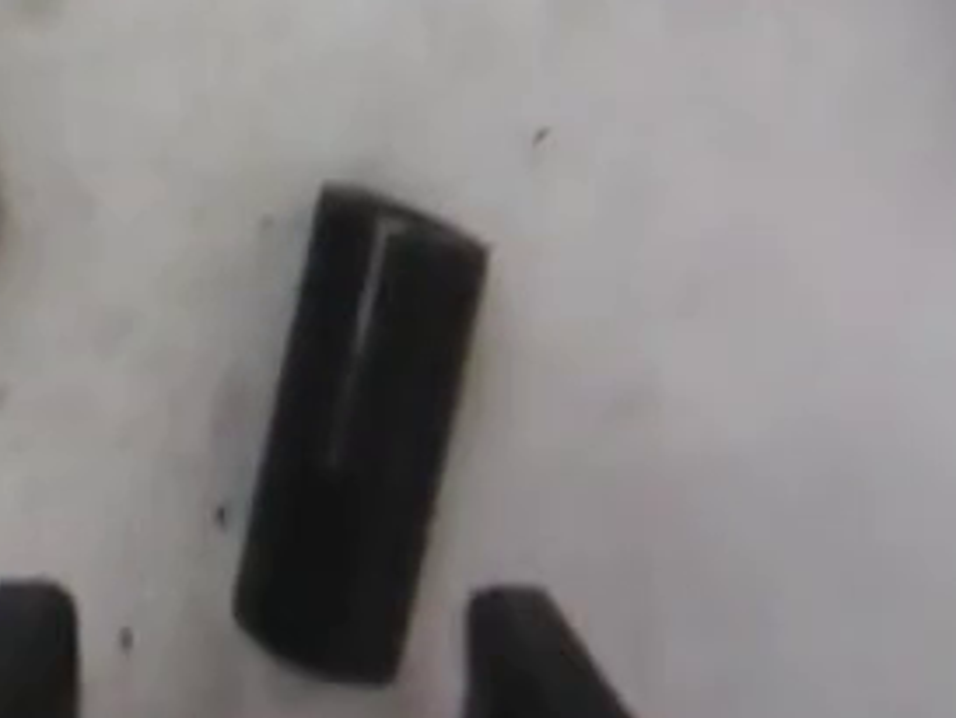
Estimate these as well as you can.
Any idea how wide the sleeve is? In meters, please.
Answer:
0.016
Looking at this photo, what's the depth of the sleeve? In meters, please.
Answer:
0.151
Looking at this picture, how long is the sleeve? In meters, please.
Answer:
0.042
